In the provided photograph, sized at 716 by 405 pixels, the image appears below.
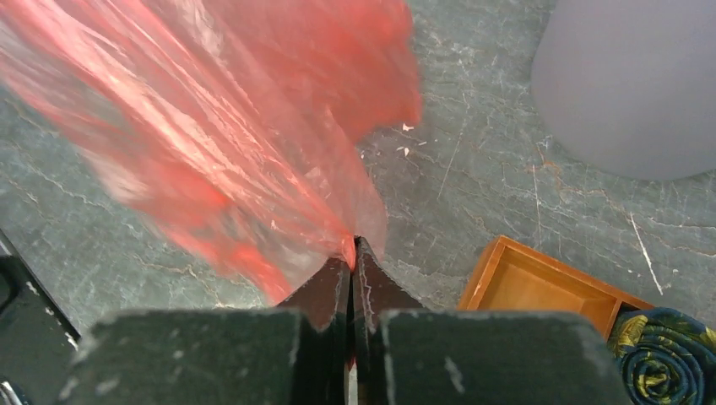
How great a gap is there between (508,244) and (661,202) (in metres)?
0.162

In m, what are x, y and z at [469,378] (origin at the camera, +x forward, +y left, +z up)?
(0.030, -0.009, -0.014)

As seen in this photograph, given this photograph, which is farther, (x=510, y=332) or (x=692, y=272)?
(x=692, y=272)

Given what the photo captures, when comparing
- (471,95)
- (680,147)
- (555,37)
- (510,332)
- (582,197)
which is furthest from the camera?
(471,95)

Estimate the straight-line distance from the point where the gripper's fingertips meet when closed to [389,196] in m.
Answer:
0.194

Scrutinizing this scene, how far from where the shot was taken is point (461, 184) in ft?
1.100

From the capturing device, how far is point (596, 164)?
1.054ft

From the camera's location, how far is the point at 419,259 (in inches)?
12.62

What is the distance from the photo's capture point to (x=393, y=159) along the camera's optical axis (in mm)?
348

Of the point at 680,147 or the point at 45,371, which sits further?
the point at 45,371

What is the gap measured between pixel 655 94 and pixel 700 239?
6.33 inches

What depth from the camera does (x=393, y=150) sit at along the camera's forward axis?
351 mm

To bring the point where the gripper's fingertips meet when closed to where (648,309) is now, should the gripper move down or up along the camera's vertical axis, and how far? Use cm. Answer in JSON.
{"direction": "down", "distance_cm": 5.2}

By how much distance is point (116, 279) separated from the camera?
344 mm

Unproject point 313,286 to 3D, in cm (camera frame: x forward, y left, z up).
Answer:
(9.2, 1.1, -2.1)

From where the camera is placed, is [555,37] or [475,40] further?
[475,40]

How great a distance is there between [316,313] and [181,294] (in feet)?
1.009

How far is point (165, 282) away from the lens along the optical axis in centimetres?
33.8

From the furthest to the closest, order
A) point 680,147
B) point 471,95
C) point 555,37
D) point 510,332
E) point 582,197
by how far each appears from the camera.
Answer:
point 471,95, point 582,197, point 555,37, point 680,147, point 510,332

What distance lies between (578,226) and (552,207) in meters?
0.026

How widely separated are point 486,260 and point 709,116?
0.158 metres

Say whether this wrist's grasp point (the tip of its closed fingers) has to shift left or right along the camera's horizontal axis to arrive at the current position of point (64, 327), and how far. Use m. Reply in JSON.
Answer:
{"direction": "left", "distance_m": 0.270}

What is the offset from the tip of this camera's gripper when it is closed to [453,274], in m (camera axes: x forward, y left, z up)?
(0.165, -0.086, -0.044)

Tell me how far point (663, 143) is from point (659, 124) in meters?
0.024

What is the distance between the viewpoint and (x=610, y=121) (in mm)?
269

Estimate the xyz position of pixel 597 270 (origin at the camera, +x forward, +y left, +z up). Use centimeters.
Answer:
(30.3, -20.2, -5.6)

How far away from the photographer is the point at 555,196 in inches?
12.73
